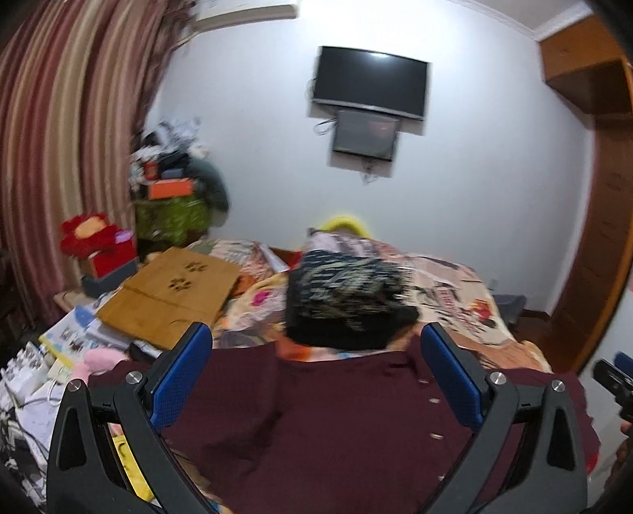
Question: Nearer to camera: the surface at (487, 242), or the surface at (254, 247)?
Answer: That would be the surface at (254, 247).

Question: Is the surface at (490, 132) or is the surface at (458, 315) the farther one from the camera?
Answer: I'd go with the surface at (490, 132).

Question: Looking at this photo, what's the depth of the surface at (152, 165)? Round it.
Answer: The depth is 1.3m.

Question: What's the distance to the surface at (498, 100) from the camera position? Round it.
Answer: Around 1.1m.

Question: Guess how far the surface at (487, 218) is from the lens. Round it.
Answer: The depth is 1.5m.

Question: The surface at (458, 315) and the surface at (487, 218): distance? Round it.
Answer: Looks like 1.2m.

